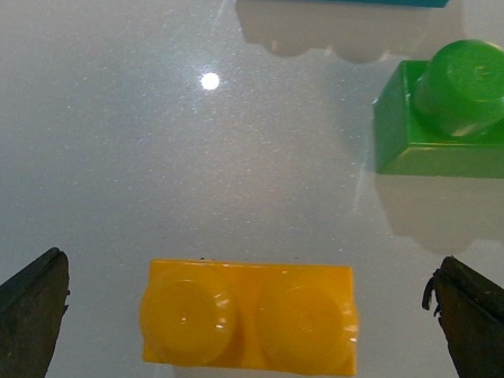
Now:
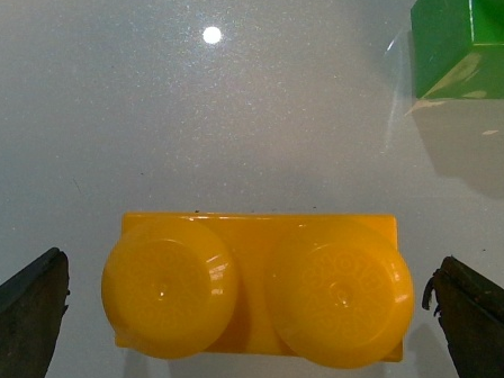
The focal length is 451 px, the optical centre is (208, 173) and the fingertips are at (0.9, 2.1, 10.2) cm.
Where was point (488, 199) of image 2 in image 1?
[434, 254]
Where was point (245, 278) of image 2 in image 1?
[241, 310]
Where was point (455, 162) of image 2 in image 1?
[407, 224]
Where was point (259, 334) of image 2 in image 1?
[250, 351]
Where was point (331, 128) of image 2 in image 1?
[310, 194]
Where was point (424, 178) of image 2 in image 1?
[384, 236]
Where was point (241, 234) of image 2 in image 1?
[239, 278]
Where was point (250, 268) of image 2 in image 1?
[245, 302]
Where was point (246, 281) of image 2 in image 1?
[242, 312]
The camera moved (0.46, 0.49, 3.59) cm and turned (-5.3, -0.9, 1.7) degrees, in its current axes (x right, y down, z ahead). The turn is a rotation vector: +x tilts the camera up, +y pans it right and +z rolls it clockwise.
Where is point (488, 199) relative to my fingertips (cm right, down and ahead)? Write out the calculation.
Same point in image 1: (434, 254)
Lens distortion: small
With the camera's turn undone = (434, 254) rotated by (5.3, 0.9, -1.7) degrees = (442, 205)
Disparity in x = 442 - 488 = -46 px
Pixels from centre = 442 - 208 = 234 px
Depth = (focal length * move right - pixels from centre * move ahead) / disparity = (451 * 0.46 - 234 * 3.59) / (-46) = (207.46 - 840.06) / (-46) = -632.6 / (-46) = 13.8 cm
Right of the camera = (x - centre x) * depth / focal length = (488 - 208) * 13.8 / 451 = 8.6 cm
Down from the camera = (y - centre y) * depth / focal length = (199 - 173) * 13.8 / 451 = 0.8 cm
From the fingertips = (right, down, depth) - fingertips = (8.6, 0.8, 13.8) - (0.9, 2.1, 10.2) = (7.7, -1.3, 3.6) cm
Between the fingers? no
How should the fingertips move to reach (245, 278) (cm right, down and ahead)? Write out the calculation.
Same point in image 1: (241, 310)
Lens distortion: small, but the point shifts too little to triangulate reliably
Depth by eye ~ 9.2 cm
Right of the camera = (x - centre x) * depth / focal length = (245 - 208) * 9.2 / 451 = 0.8 cm
Down from the camera = (y - centre y) * depth / focal length = (278 - 173) * 9.2 / 451 = 2.1 cm
From the fingertips = (right, down, depth) - fingertips = (0.8, 2.1, 9.2) - (0.9, 2.1, 10.2) = (-0.1, 0.0, -1.0) cm
Between the fingers? yes
